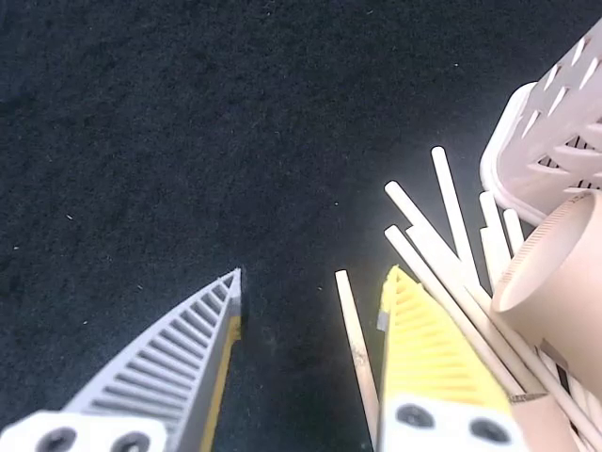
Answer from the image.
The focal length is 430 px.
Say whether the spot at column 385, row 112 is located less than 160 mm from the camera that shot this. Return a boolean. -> false
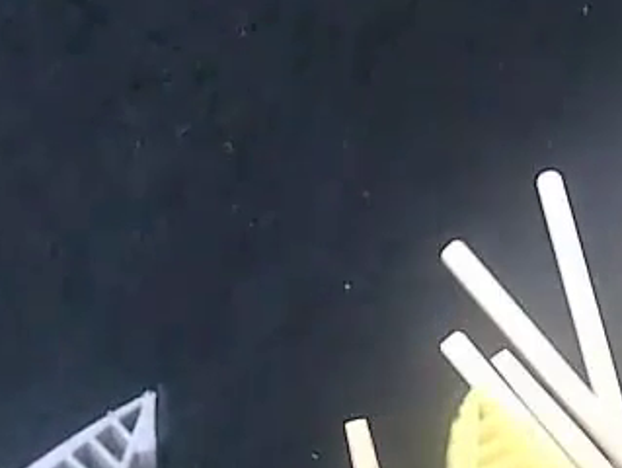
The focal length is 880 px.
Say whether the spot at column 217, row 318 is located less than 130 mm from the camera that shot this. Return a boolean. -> false
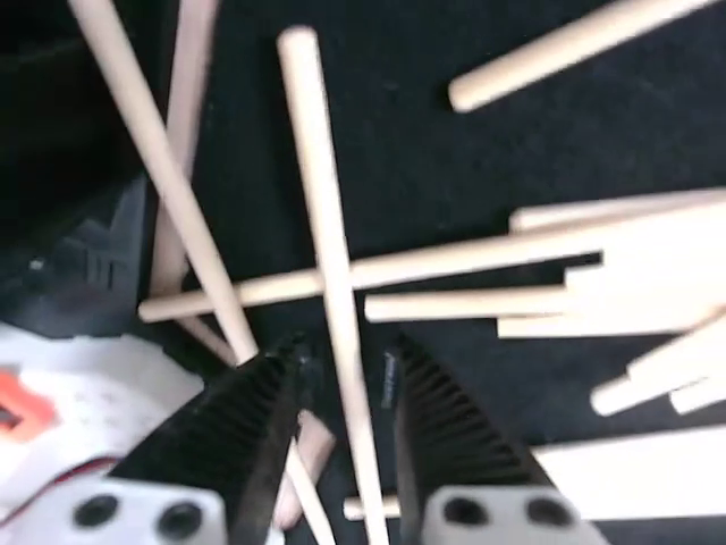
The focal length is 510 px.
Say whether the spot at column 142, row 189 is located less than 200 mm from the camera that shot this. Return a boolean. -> true
